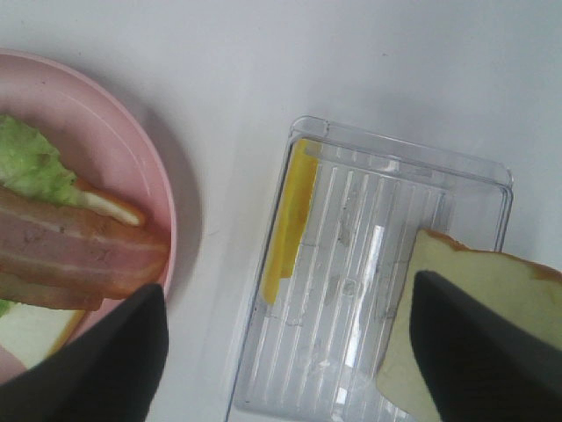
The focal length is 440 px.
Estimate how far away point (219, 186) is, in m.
0.286
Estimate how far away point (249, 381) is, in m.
0.290
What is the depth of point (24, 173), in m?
0.248
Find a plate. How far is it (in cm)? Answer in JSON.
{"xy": [102, 144], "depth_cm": 27.0}
